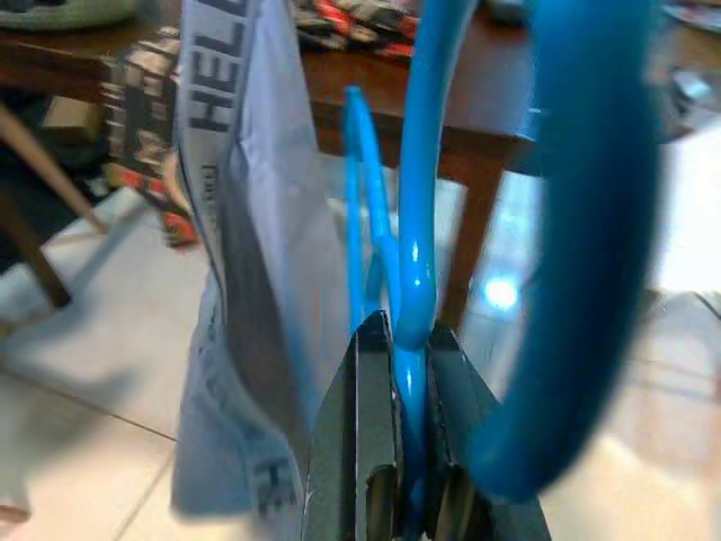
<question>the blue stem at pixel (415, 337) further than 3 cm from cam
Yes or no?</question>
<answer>yes</answer>
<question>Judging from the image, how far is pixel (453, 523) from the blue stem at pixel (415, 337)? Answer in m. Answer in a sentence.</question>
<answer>The distance separating pixel (453, 523) and the blue stem at pixel (415, 337) is roughly 0.029 m.</answer>
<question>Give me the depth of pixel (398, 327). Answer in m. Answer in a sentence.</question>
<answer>The z-distance from the camera to pixel (398, 327) is 0.081 m.</answer>
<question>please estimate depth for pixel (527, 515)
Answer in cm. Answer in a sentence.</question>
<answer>The range from the camera to pixel (527, 515) is 6.1 cm.</answer>
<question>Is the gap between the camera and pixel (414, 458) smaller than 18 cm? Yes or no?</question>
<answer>yes</answer>
